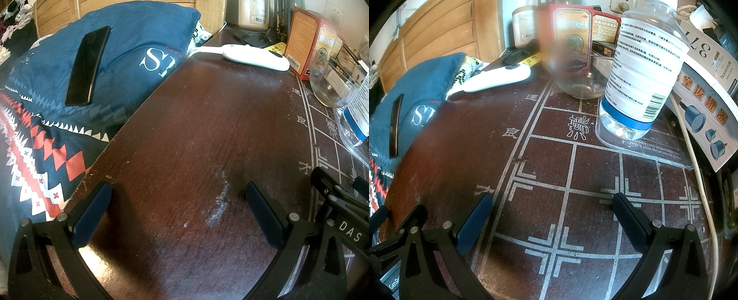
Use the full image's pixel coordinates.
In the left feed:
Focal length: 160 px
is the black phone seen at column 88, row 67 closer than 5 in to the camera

no

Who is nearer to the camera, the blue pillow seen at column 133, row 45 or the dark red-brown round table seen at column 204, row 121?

the dark red-brown round table

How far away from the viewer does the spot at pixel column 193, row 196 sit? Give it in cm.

13.4 cm

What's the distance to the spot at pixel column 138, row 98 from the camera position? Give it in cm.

30.3 cm

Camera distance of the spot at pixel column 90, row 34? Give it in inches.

13.1 in

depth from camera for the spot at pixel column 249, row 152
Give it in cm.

16.0 cm

